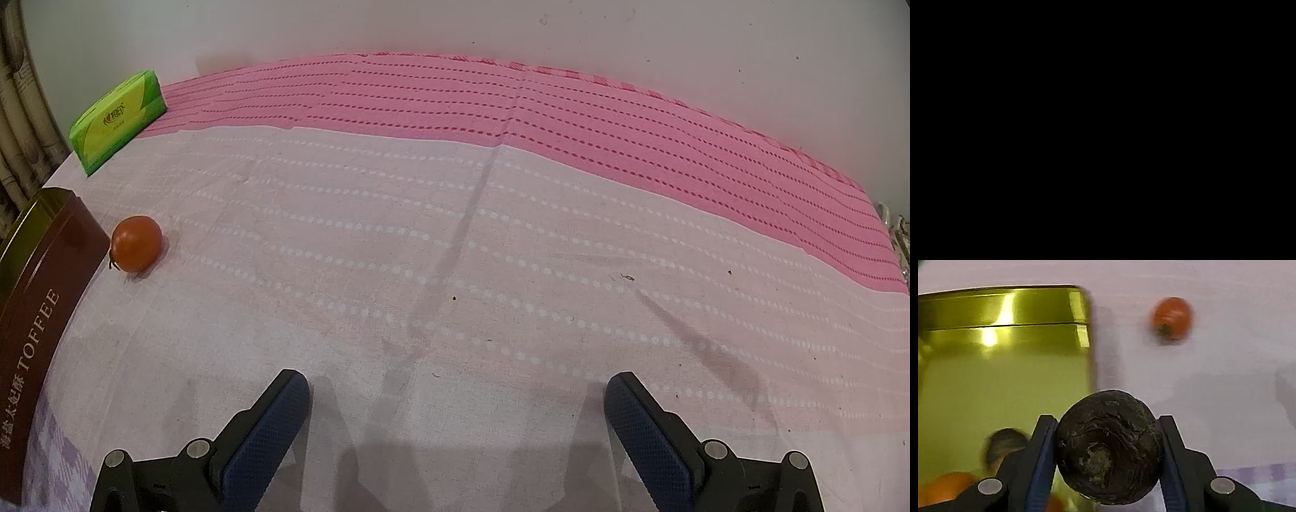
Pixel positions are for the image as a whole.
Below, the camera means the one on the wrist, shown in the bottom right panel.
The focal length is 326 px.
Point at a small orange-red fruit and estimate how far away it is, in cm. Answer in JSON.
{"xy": [1172, 319], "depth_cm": 23.6}
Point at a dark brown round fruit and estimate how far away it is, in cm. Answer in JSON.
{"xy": [1107, 446], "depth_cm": 9.8}
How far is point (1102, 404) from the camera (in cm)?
10.3
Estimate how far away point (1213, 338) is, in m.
0.255
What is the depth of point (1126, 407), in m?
0.103
